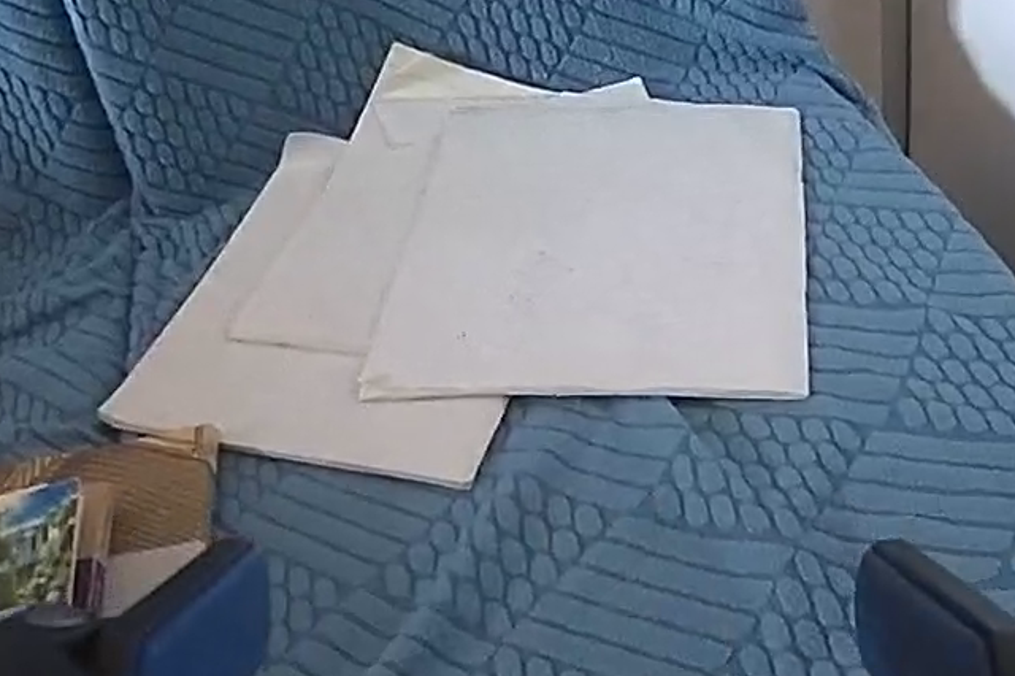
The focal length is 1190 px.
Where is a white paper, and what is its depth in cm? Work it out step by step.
Pixel: (584, 246)
Edge pixels: (403, 254), (804, 247)
Apparent size = √((804 - 403)² + (254 - 247)²) = 401 px
Real size ≈ 16.1 cm
Depth = focal length · real size / apparent size = 1190 · 16.1 / 401 = 47.8 cm
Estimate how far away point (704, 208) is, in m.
0.48
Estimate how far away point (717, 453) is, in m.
0.38
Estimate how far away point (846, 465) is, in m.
0.37
